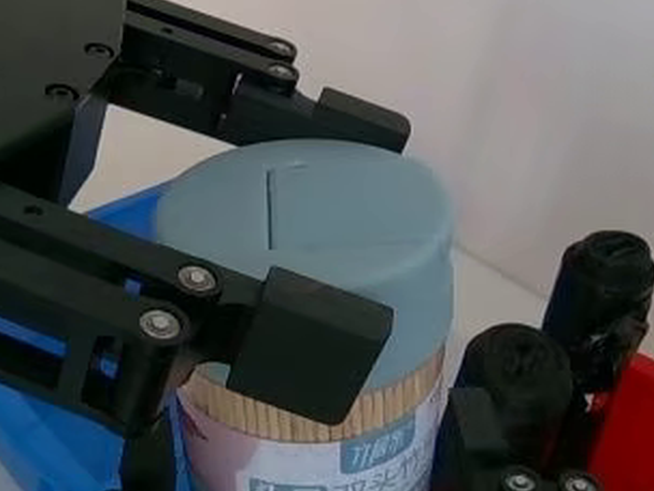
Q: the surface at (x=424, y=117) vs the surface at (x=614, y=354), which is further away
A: the surface at (x=424, y=117)
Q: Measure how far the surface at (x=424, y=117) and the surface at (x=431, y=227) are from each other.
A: 497 mm
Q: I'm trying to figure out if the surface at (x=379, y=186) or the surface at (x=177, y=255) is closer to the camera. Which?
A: the surface at (x=177, y=255)
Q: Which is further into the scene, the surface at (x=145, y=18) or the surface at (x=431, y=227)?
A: the surface at (x=145, y=18)
